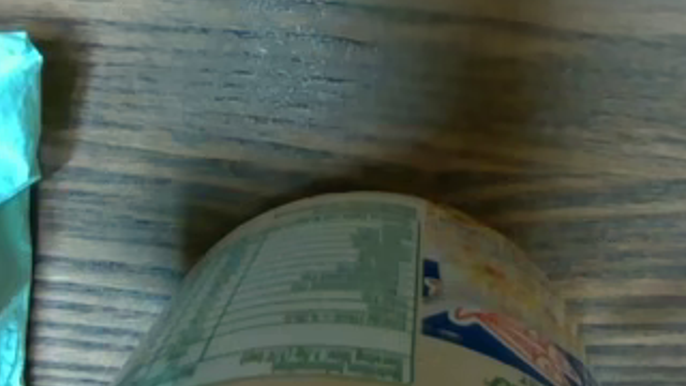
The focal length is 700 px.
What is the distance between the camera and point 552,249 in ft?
0.350

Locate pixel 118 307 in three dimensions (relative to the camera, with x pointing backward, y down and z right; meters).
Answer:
(-0.119, 0.019, -0.038)

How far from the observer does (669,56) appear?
0.312 feet

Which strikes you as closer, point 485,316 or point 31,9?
point 485,316

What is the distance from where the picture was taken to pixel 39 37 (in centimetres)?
10.4

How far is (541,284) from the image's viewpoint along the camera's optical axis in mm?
101

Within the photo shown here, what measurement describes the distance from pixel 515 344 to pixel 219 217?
5.3 cm

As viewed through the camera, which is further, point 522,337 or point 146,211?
point 146,211

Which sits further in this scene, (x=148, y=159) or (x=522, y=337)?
(x=148, y=159)

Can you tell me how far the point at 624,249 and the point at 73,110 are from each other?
0.286 ft

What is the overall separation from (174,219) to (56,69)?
0.028 meters

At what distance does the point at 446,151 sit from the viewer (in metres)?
0.103

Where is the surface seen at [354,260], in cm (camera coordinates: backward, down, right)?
(-8.7, 0.8, 0.2)

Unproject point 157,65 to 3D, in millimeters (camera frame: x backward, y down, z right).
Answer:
(-104, -19, -27)

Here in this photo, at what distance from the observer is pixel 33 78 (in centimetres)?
9.2

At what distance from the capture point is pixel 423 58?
0.325 feet

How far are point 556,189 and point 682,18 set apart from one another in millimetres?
29

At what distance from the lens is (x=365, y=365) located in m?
0.069

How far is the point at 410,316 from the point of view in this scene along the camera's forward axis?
0.077 meters

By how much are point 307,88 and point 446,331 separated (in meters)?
0.044
